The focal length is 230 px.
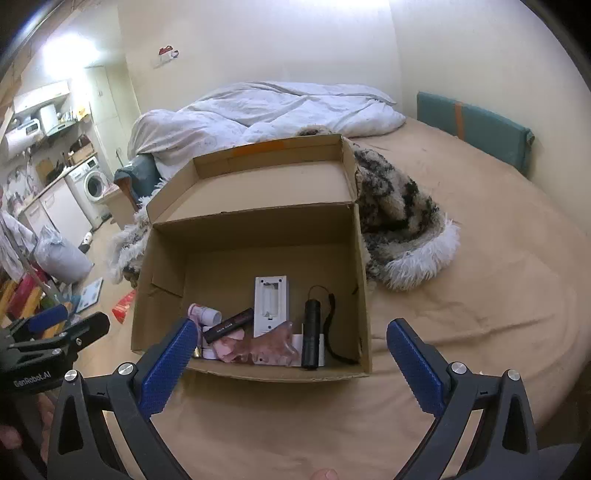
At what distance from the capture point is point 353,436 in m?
0.187

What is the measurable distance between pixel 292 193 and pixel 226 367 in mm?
223

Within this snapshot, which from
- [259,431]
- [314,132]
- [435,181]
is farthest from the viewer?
[435,181]

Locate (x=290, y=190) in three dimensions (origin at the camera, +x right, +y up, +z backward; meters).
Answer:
(-0.005, 0.083, -0.282)

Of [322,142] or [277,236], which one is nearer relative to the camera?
[277,236]

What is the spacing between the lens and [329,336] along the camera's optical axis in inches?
11.01

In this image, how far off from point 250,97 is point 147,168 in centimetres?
95.6

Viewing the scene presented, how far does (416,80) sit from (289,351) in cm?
187.2

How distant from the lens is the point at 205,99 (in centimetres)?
117.9

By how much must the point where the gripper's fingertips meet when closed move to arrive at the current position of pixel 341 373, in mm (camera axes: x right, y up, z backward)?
(46, -81, -73)

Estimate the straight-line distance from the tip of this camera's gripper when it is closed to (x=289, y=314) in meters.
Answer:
0.178

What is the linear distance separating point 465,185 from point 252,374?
72.3 cm

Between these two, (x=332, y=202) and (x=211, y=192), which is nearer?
(x=332, y=202)

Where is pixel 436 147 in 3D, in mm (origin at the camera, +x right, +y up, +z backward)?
(624, 477, -774)

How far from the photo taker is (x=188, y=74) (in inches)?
45.26

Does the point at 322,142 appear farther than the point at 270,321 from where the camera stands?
Yes

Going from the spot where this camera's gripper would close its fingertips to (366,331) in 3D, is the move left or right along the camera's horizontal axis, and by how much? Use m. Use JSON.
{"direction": "right", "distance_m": 0.065}

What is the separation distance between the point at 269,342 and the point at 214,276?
14.8 cm

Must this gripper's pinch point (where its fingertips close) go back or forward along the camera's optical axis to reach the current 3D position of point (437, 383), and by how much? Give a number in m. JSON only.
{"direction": "back", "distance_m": 0.071}

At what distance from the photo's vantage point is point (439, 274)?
0.320 metres

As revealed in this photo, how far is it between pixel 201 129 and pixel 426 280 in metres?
0.656

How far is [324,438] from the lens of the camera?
0.192 metres

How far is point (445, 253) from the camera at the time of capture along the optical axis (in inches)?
11.46

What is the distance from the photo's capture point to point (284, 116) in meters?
0.948

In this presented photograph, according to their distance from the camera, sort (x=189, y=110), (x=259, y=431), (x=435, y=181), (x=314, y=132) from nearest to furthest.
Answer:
(x=259, y=431) → (x=314, y=132) → (x=435, y=181) → (x=189, y=110)

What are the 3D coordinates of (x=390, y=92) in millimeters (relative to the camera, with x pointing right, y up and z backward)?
(771, 1305, -1341)

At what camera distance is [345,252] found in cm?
32.5
